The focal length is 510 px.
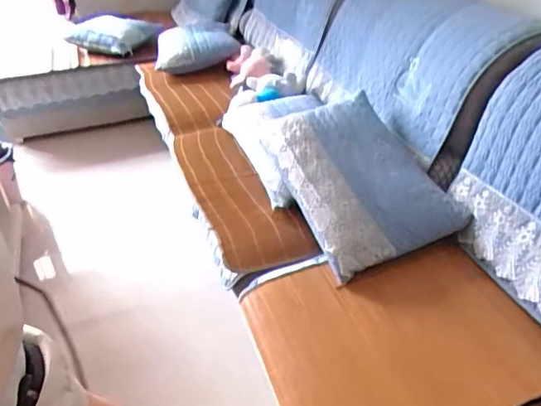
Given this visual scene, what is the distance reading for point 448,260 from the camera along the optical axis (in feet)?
4.507

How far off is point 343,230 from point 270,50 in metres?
1.397

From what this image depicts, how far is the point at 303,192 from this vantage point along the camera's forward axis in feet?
4.737

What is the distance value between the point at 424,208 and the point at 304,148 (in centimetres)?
38.7

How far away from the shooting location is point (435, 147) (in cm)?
156.1

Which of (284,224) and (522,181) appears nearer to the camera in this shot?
(522,181)

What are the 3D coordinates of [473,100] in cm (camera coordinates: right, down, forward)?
(56.5, -28.5, 142.2)

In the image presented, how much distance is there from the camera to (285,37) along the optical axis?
245.6 cm

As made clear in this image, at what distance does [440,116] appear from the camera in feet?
5.009

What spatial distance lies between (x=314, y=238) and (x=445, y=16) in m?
0.790

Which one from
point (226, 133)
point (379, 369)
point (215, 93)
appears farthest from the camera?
point (215, 93)

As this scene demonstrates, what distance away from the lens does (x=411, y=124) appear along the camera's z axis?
163.4cm

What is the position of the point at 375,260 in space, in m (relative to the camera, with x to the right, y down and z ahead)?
(0.278, 0.152, 1.351)

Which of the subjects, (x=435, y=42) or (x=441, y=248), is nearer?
(x=441, y=248)

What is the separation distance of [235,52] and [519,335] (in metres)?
1.889

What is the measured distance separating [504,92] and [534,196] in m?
0.284

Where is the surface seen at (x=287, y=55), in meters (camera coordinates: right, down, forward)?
(0.083, -0.701, 2.438)

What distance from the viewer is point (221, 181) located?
71.05 inches

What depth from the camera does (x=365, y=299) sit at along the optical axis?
1.294 metres

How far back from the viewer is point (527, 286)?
1206 millimetres

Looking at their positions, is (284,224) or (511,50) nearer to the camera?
(511,50)

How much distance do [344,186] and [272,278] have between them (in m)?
0.327

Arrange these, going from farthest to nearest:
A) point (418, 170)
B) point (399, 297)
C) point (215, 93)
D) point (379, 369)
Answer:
point (215, 93) > point (418, 170) > point (399, 297) > point (379, 369)
